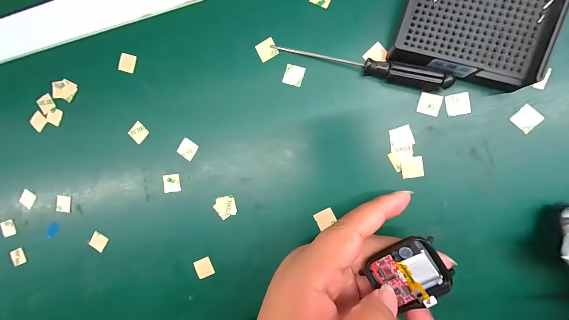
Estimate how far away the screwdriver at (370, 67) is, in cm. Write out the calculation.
Edge pixels: (270, 46), (455, 78)
Real size parallel to the image plane ≈ 13.9 cm
Size in the image = sqrt((455 - 270)^2 + (78 - 46)^2) = 188 px
Focal length ≈ 240 px
Distance = focal length * real size / size in the image = 240 * 13.9 / 188 = 17.7 cm
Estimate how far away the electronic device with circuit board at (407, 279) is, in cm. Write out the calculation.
Edge pixels: (368, 280), (432, 237)
Real size parallel to the image plane ≈ 4.7 cm
Size in the image = sqrt((432 - 368)^2 + (280 - 237)^2) = 77 px
Distance = focal length * real size / size in the image = 240 * 4.7 / 77 = 14.6 cm
